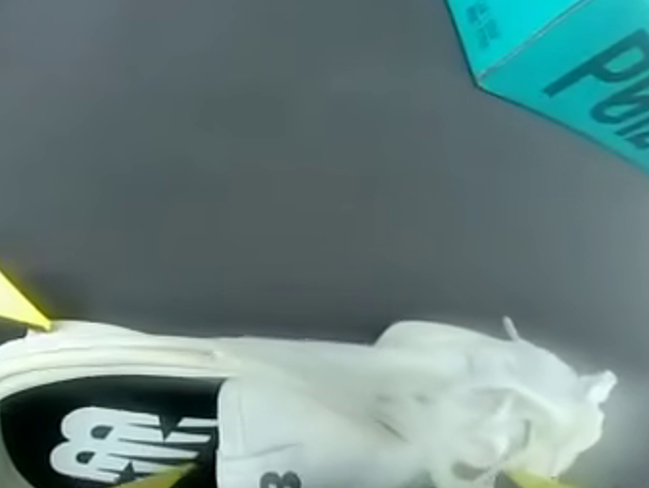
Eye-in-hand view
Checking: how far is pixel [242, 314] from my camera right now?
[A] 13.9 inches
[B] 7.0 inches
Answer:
B
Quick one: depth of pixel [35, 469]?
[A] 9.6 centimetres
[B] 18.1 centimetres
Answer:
A
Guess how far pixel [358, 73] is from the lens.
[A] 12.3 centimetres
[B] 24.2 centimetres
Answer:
B
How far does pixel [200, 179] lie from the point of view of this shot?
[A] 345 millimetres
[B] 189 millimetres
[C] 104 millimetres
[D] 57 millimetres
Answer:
B
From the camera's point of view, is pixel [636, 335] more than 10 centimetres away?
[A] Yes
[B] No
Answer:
A
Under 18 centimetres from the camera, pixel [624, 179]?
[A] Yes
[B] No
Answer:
B
